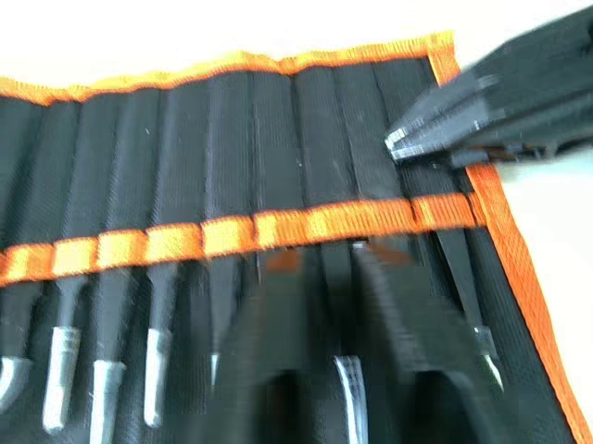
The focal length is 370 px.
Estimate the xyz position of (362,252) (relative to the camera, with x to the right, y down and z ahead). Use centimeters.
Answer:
(1.7, 0.8, 9.0)

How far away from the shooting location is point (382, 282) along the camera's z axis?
0.074 meters

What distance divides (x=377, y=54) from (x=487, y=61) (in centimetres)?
4.1

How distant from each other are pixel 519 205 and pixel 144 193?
118 mm

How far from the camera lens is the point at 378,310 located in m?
0.070

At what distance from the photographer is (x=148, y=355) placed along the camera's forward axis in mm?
99

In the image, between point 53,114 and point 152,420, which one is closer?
point 152,420

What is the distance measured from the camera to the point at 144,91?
0.426 ft

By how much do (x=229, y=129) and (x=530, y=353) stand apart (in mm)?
107

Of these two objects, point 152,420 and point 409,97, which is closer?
point 152,420

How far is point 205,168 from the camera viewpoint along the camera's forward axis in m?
0.118

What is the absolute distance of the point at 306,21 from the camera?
0.142m

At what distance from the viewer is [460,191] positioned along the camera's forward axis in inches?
4.23

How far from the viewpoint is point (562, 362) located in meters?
0.094

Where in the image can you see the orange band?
[120,249]

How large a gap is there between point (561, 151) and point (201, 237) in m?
0.116

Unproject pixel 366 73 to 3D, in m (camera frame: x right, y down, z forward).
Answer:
(0.025, -0.052, 0.128)
